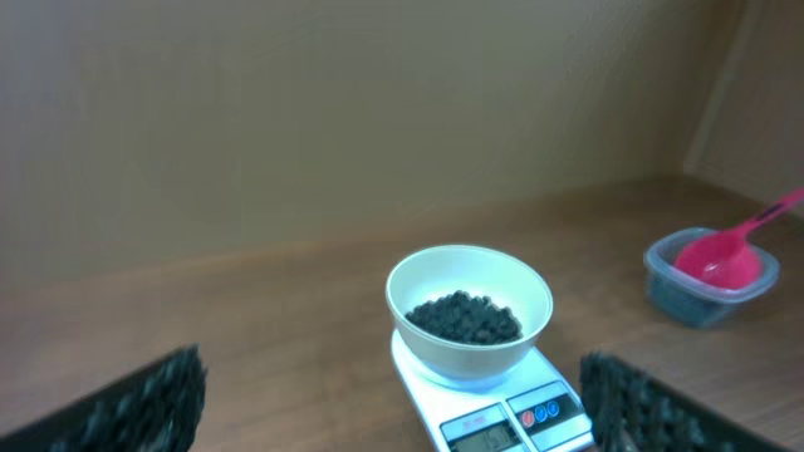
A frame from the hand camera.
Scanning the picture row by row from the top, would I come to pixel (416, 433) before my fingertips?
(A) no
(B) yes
A
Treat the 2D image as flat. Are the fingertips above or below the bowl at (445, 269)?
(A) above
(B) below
B
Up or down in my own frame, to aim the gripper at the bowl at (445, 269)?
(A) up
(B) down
B
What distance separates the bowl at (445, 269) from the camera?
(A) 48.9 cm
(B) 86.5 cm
A
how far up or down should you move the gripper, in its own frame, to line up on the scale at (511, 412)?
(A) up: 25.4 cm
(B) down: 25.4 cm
B
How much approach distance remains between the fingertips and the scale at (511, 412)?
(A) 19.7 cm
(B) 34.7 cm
A
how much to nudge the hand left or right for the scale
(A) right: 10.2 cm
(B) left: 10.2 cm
A
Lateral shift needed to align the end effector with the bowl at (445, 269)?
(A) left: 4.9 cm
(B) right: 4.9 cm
B
